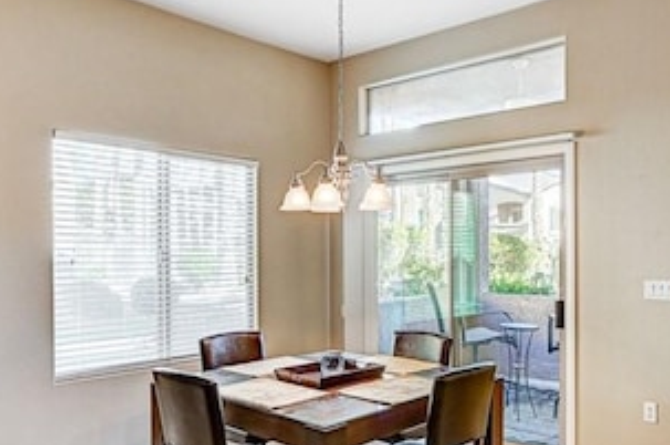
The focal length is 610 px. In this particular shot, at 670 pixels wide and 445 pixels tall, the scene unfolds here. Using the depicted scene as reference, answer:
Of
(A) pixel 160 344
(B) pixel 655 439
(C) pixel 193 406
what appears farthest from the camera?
(A) pixel 160 344

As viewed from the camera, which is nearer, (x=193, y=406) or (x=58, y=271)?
(x=193, y=406)

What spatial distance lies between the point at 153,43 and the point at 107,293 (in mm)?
1679

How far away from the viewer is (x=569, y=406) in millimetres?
3790

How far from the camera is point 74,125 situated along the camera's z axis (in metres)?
3.86

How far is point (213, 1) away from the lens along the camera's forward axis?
4.17 metres

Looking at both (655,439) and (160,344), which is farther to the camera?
(160,344)

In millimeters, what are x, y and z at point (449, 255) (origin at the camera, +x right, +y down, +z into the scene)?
(870, 257, 4535)

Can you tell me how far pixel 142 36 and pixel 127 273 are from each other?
5.10 feet

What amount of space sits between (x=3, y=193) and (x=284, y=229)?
2.04 metres

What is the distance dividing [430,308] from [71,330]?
248 cm

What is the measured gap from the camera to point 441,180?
460cm

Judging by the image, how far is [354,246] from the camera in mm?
5160

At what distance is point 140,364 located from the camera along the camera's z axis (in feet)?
13.6

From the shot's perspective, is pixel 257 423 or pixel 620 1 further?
pixel 620 1

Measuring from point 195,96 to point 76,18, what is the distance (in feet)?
2.90

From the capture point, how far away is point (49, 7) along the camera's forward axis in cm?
380

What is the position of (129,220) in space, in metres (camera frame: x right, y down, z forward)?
(-1.33, 0.00, 4.13)

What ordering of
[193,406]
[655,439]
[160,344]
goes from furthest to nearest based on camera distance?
[160,344] → [655,439] → [193,406]

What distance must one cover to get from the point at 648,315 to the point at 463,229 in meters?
1.42

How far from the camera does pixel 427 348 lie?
141 inches

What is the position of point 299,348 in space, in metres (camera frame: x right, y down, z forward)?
(-0.28, 1.05, 5.05)

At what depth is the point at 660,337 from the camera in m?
3.43
